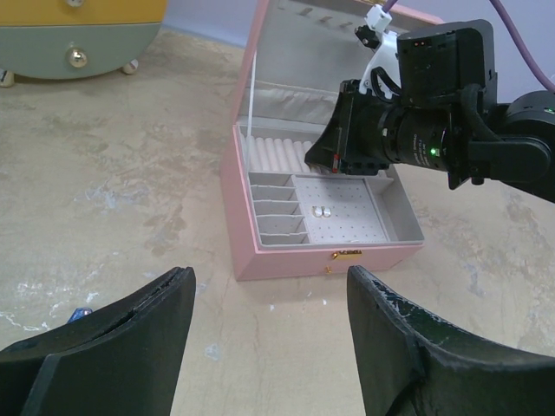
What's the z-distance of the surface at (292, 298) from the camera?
Roughly 45.1cm from the viewpoint.
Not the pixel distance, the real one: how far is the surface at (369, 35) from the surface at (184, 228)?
29.6cm or so.
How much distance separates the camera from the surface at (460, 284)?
Its depth is about 56.1cm.
